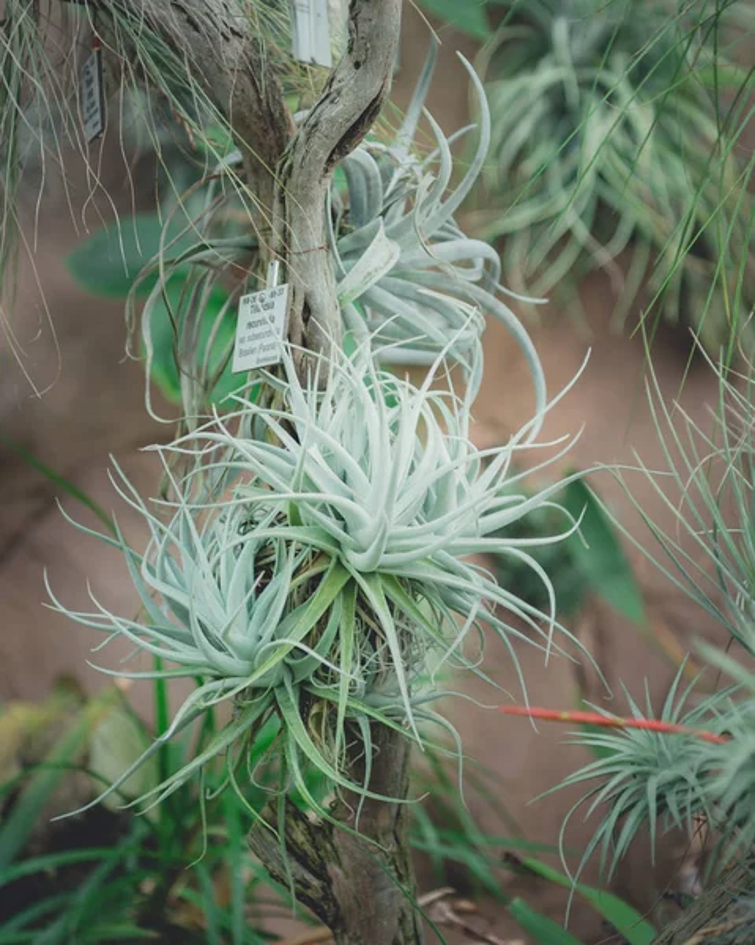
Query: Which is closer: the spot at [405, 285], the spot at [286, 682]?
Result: spot at [286, 682]
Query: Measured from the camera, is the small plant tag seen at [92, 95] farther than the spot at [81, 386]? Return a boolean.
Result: False
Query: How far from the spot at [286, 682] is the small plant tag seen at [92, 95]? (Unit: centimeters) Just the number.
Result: 53
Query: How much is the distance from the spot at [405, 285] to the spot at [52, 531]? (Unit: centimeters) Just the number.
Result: 69
